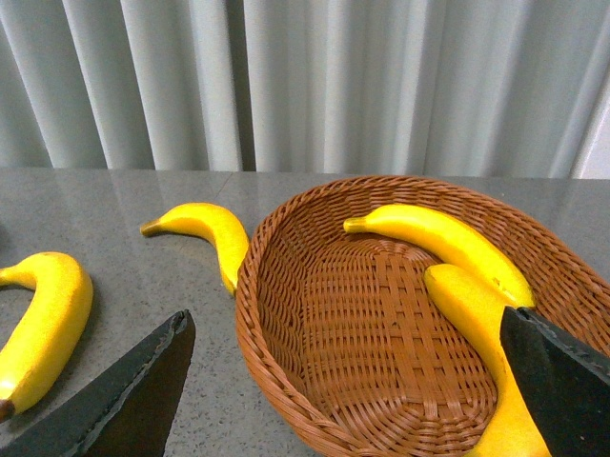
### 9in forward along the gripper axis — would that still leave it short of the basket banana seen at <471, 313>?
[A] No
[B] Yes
[A]

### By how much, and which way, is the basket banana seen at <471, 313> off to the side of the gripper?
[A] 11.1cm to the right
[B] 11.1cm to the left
[A]

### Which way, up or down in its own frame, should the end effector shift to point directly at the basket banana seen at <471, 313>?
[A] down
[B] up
[A]

